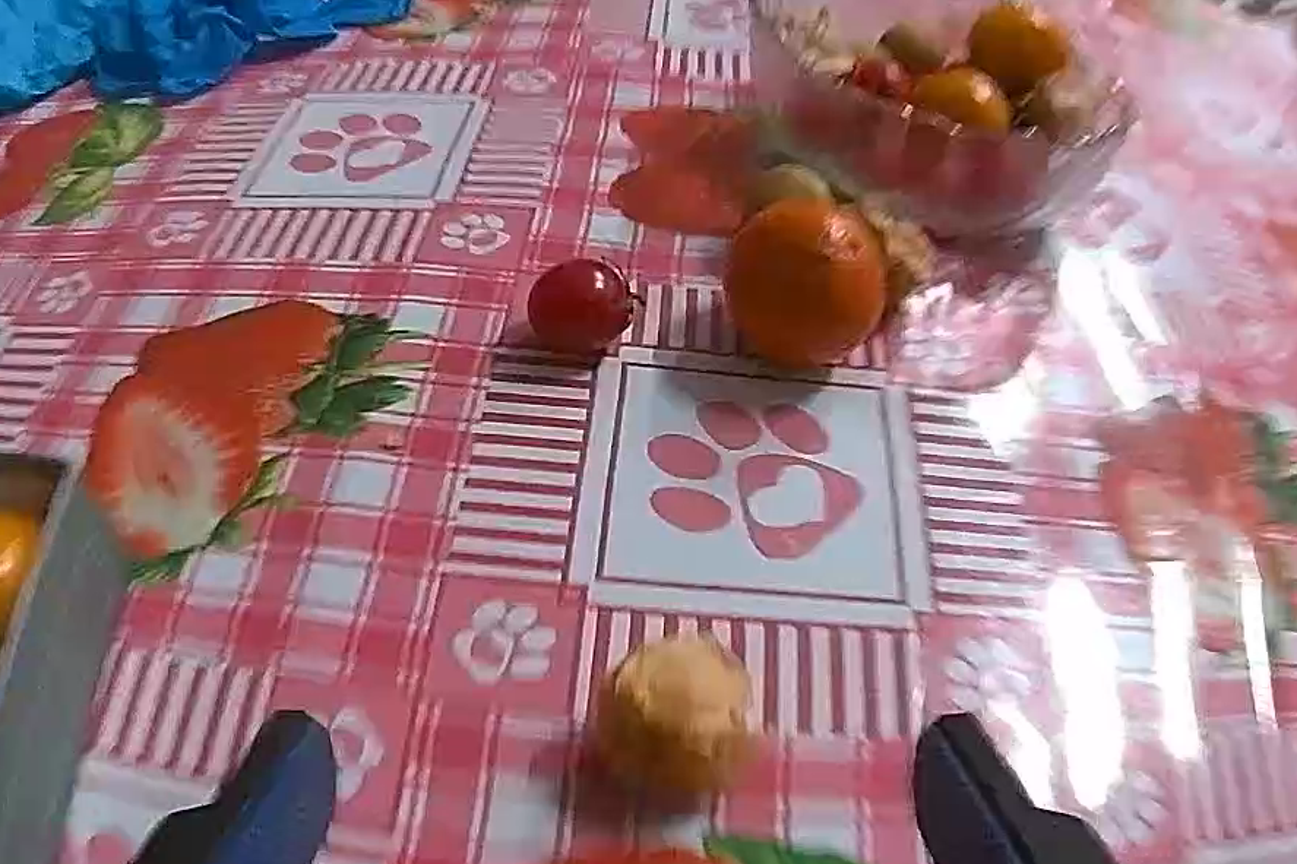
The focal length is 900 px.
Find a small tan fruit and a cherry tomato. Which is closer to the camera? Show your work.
Small tan fruit: at (676, 712), depth ≈ 14.4 cm
Cherry tomato: at (581, 307), depth ≈ 20.9 cm
Depths: 14.4 < 20.9
Answer: small tan fruit
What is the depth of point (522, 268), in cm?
23.9
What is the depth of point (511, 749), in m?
0.162
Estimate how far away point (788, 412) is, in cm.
21.2
